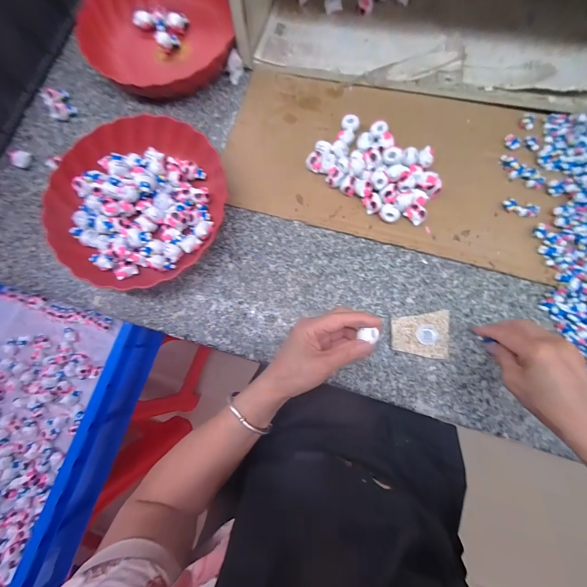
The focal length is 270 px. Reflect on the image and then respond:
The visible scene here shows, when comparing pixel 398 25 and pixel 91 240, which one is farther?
pixel 398 25

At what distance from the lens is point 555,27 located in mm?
413

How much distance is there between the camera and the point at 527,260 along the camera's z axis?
1.175 feet

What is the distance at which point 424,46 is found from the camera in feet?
1.33

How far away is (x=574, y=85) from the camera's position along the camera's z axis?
1.199ft

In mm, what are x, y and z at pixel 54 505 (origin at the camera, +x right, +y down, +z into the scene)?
(-397, 352, 440)

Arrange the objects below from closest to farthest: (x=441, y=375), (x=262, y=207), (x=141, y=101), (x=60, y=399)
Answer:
(x=441, y=375)
(x=262, y=207)
(x=141, y=101)
(x=60, y=399)

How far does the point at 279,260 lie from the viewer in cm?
37.7

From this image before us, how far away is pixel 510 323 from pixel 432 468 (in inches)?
9.99

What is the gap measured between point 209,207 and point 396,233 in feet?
0.89

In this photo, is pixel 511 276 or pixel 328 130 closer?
pixel 511 276

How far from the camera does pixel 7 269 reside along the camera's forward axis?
39.7cm

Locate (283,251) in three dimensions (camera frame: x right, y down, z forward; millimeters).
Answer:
(-15, -60, 379)

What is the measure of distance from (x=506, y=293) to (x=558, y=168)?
200 millimetres

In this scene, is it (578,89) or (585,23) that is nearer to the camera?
(578,89)

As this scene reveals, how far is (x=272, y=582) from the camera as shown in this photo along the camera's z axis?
0.582 ft

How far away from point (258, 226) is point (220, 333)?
162 millimetres

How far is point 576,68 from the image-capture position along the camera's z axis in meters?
0.39

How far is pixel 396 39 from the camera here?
418 millimetres

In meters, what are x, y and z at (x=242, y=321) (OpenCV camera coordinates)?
(-0.070, 0.038, 0.366)

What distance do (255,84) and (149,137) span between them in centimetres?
18.8

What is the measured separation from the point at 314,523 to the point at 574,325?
382 mm

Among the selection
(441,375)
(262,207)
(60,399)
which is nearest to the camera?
(441,375)
